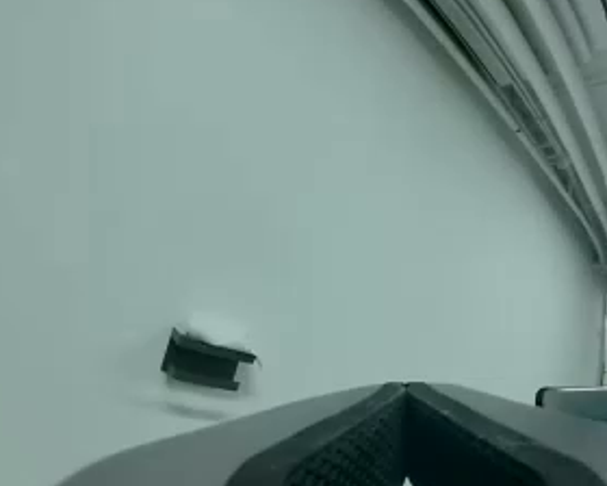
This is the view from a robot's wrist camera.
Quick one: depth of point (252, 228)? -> The depth is 32.7 inches.
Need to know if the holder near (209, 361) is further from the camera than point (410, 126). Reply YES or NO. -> NO
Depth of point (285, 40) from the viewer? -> Maybe 35.1 inches.
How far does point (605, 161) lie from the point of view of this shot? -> Looks like 52.5 inches.
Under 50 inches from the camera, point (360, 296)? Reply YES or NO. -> YES
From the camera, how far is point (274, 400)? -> About 32.3 inches.
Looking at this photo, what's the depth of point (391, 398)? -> The camera is 3.8 inches from point (391, 398).
